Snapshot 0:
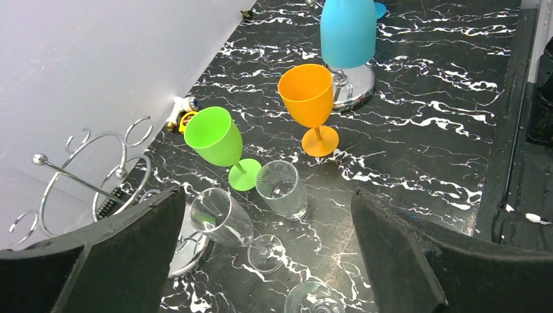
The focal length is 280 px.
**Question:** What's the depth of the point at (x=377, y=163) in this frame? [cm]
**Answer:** 51.3 centimeters

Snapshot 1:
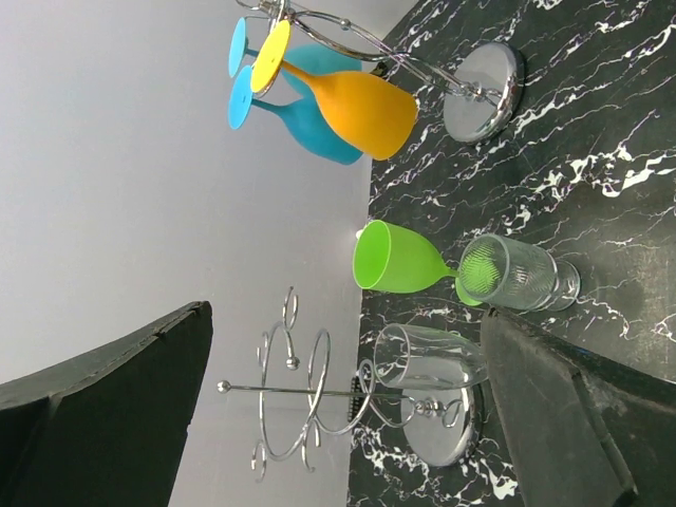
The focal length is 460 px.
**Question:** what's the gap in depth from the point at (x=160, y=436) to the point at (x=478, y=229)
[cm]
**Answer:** 51.0 centimeters

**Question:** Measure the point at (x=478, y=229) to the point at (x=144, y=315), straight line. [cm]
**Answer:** 50.8 centimeters

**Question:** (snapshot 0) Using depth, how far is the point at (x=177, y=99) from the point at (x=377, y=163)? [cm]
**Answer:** 53.4 centimeters

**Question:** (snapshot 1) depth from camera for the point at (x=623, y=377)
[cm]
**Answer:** 8.5 centimeters

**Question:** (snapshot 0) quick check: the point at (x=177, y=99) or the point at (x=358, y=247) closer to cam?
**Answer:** the point at (x=358, y=247)

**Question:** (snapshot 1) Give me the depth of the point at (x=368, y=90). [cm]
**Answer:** 49.4 centimeters

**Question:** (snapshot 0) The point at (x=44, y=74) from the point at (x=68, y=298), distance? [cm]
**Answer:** 60.1 centimeters

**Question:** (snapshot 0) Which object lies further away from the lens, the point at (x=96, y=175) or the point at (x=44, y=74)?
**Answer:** the point at (x=96, y=175)

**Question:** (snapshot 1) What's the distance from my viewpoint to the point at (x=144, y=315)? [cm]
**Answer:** 69.7 centimeters

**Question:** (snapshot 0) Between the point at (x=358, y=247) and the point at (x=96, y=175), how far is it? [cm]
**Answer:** 57.3 centimeters

